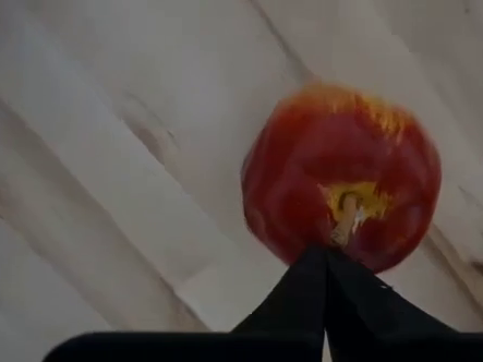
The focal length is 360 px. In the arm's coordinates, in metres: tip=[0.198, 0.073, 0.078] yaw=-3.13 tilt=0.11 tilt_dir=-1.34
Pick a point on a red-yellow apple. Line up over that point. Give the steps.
Red-yellow apple: pixel (341, 173)
Where the gripper would land: (314, 190)
Error right in the image ≈ 0.006 m
Error up in the image ≈ 0.025 m
Image right, in the arm's axes = (cos(yaw), sin(yaw)) = (cos(-3.13), sin(-3.13)) = (-1.000, -0.012)
Image up, in the arm's axes = (-sin(yaw), cos(yaw)) = (0.012, -1.000)
Move = error right × image right + error up × image up = 0.006 × (-1.000, -0.012) + 0.025 × (0.012, -1.000) = (-0.006, -0.025) m
Goal = tip + move = (0.198, 0.073) + (-0.006, -0.025) = (0.192, 0.048) m
Length of the move = √((-0.006)² + (-0.025)²) = 0.026 m
Lined up to begin with (within 0.02 m)? 0.026 ≥ 0.02, so no
